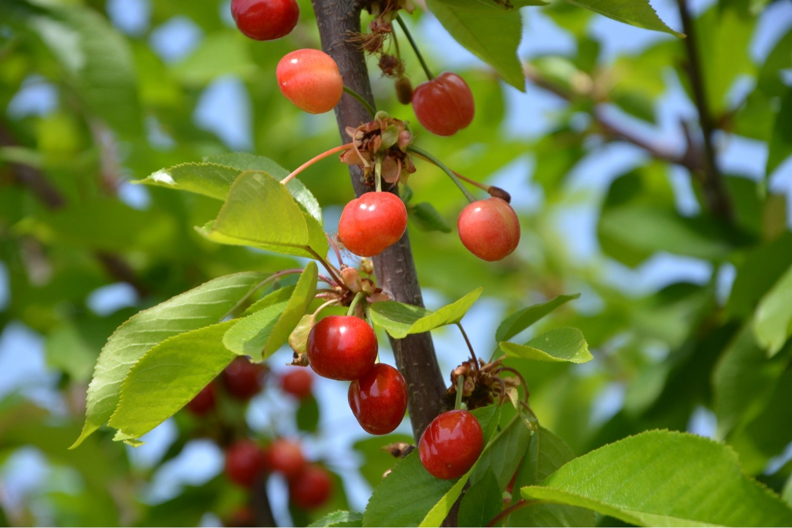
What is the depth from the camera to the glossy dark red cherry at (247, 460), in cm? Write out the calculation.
Opposite edges: (245, 439), (245, 487)
Real size parallel to the image plane ≈ 2.2 cm
Size in the image = 487 − 439 = 48 px
Focal length ≈ 2630 px
Distance from the camera = focal length × real size / size in the image = 2630 × 2.2 / 48 = 120.5 cm
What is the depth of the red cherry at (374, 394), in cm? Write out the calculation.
Opposite edges: (378, 362), (377, 435)
Real size parallel to the image plane ≈ 2.1 cm
Size in the image = √((378 − 377)² + (435 − 362)²) = 73 px
Distance from the camera = focal length × real size / size in the image = 2630 × 2.1 / 73 = 75.7 cm
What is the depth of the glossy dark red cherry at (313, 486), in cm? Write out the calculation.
Opposite edges: (310, 463), (310, 509)
Real size parallel to the image plane ≈ 2.1 cm
Size in the image = 509 − 463 = 46 px
Distance from the camera = focal length × real size / size in the image = 2630 × 2.1 / 46 = 120.1 cm
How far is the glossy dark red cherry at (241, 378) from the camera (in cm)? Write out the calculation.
Opposite edges: (223, 370), (262, 388)
Real size parallel to the image plane ≈ 2.1 cm
Size in the image = √((262 − 223)² + (388 − 370)²) = 43 px
Distance from the camera = focal length × real size / size in the image = 2630 × 2.1 / 43 = 128.4 cm
